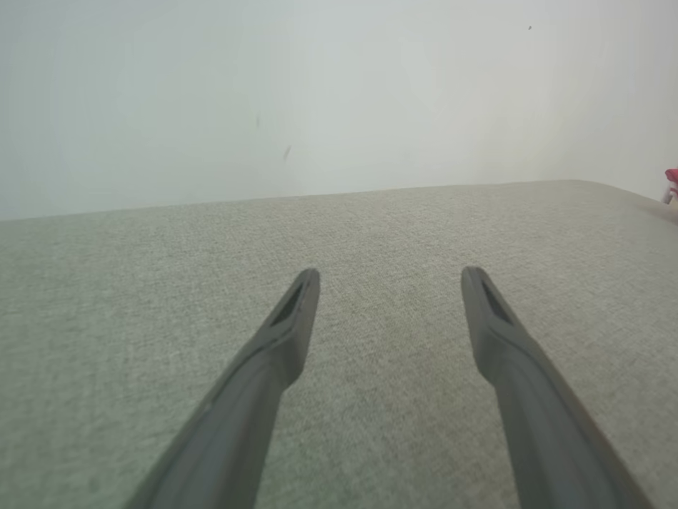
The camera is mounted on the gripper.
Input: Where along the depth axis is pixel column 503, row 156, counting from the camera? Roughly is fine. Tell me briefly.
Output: Around 62 cm.
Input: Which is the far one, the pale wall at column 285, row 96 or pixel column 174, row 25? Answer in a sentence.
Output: I'd go with the pale wall at column 285, row 96.
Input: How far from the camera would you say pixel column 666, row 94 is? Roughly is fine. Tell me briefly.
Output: Approximately 73 cm.
